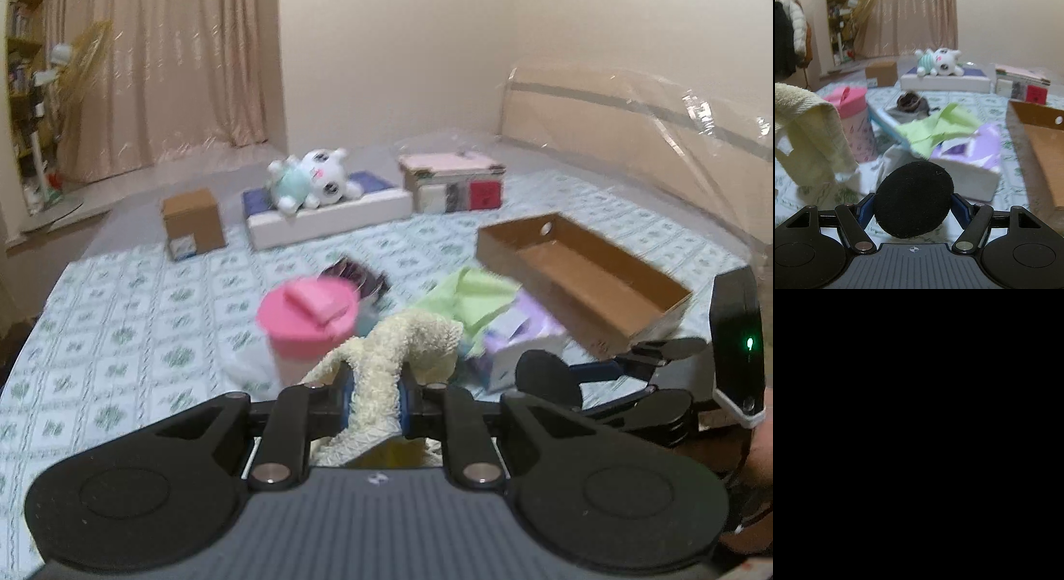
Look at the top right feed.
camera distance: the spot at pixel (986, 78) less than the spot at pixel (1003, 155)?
no

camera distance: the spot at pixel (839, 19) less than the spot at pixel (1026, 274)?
no

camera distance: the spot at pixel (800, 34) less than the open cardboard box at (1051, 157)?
no

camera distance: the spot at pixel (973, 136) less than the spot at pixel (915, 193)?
no

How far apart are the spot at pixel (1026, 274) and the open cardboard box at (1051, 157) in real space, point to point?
My estimate is 37 cm.

